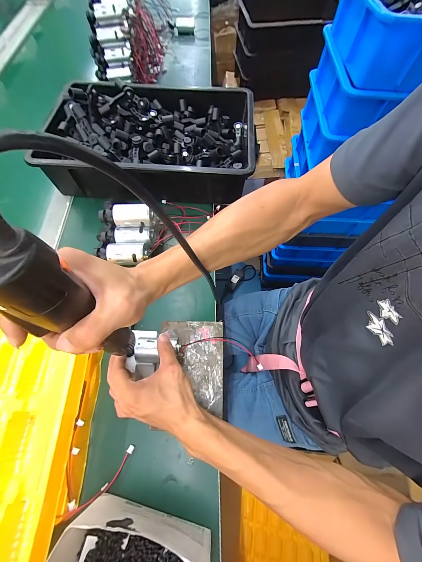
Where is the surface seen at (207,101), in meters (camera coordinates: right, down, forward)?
(-0.008, -0.406, 0.526)

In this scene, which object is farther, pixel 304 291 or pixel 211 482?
pixel 304 291

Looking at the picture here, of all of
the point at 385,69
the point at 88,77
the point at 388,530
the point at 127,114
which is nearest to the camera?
the point at 388,530

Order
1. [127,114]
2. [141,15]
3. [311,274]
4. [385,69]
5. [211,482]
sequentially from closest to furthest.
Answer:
[211,482] → [385,69] → [127,114] → [141,15] → [311,274]

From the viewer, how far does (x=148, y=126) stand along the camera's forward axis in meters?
0.486

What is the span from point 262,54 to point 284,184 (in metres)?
1.008

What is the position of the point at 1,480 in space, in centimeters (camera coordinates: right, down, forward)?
(-22.8, 21.7, 25.3)

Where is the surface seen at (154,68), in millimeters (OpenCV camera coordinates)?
(-166, -624, 684)

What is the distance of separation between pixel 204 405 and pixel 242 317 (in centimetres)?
25.5

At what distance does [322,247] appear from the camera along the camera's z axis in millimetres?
854

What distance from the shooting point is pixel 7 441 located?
0.267 metres

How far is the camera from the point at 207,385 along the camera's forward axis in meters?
0.332

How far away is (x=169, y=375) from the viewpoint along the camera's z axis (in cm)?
27.1

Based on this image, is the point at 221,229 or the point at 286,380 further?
the point at 286,380

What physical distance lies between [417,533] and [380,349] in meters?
0.154

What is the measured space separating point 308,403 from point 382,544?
7.56 inches

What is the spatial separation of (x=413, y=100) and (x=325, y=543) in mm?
394

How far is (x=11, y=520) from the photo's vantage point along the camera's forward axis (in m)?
0.241

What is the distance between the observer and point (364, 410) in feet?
0.931

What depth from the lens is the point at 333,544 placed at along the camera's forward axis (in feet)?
0.704

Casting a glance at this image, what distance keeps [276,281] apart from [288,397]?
0.669 m

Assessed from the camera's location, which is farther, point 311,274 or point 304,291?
point 311,274

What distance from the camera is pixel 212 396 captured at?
32.6 centimetres
